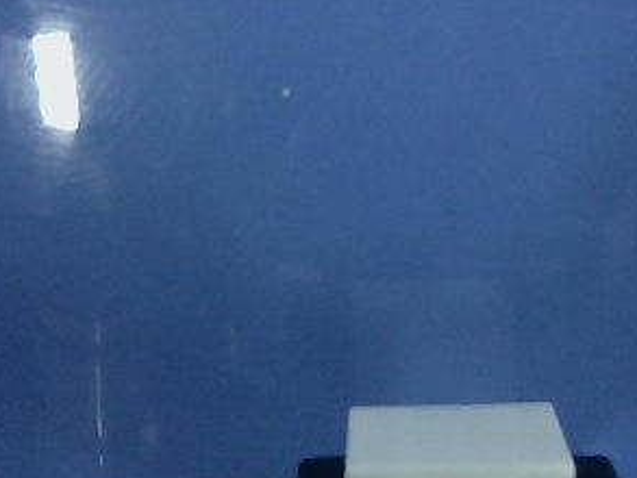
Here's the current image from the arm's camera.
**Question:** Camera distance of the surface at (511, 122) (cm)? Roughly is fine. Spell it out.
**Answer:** Seventeen centimetres

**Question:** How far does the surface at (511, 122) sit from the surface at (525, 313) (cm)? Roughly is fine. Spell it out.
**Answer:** Three centimetres

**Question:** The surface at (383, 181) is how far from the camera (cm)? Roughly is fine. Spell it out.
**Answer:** Seventeen centimetres

